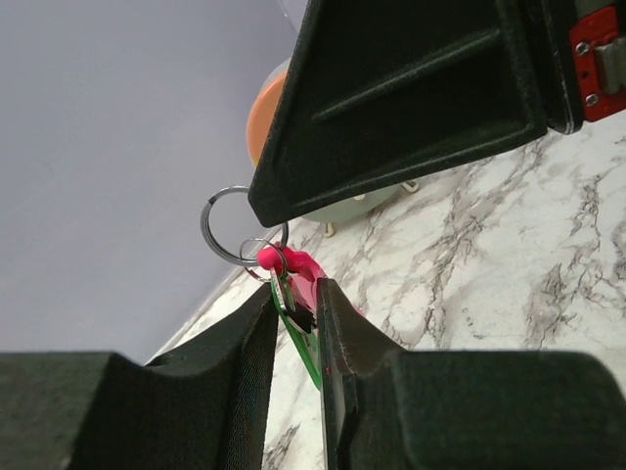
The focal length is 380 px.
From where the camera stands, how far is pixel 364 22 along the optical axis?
9.0cm

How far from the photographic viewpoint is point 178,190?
0.665 meters

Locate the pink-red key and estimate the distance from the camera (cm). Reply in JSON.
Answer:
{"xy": [293, 264], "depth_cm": 14.5}

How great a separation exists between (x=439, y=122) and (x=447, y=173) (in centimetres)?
53.6

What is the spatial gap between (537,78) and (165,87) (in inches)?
26.41

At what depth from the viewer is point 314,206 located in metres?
0.115

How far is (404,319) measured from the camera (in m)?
0.425

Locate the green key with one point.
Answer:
(299, 341)

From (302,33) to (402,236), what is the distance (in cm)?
46.6

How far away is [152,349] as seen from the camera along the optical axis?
0.655m

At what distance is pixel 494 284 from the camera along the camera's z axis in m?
0.398

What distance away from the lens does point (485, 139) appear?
0.091 meters

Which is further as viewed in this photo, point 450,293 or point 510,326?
point 450,293

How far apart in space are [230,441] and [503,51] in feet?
0.306

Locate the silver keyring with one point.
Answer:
[223, 225]

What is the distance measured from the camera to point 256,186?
11.6 cm

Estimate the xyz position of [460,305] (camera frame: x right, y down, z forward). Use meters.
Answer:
(0.150, 0.069, 0.399)

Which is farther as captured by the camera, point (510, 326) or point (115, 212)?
point (115, 212)

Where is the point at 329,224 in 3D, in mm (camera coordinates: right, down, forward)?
(21, -25, 631)

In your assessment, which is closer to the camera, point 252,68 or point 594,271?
point 594,271
